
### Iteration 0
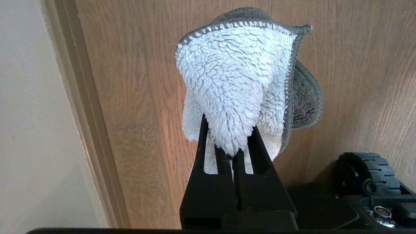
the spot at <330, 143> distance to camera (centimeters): 51.7

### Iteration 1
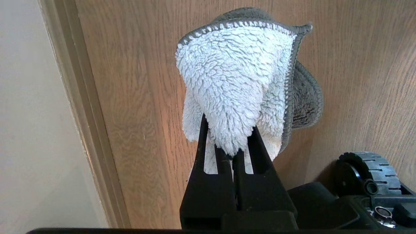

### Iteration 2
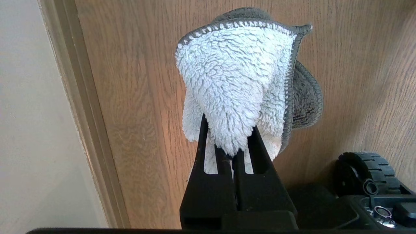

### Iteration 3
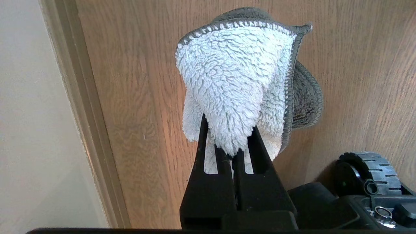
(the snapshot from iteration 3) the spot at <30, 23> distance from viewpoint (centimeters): 31.2
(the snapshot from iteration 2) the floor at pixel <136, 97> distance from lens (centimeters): 47.1
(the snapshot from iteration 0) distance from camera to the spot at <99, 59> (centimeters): 43.4
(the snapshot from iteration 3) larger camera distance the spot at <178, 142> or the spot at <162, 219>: spot at <162, 219>
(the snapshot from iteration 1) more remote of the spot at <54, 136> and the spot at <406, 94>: spot at <406, 94>
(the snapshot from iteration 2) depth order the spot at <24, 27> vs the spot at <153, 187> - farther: spot at <153, 187>
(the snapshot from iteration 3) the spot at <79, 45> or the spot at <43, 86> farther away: spot at <79, 45>
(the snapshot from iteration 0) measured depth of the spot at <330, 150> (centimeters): 52.4
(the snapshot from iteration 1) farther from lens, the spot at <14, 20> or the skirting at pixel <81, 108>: skirting at pixel <81, 108>
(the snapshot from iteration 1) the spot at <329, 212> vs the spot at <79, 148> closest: spot at <329, 212>
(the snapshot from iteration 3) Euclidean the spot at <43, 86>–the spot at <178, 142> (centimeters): 28.5
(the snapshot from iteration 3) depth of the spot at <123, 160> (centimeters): 54.2
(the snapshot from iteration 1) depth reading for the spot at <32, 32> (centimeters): 31.5
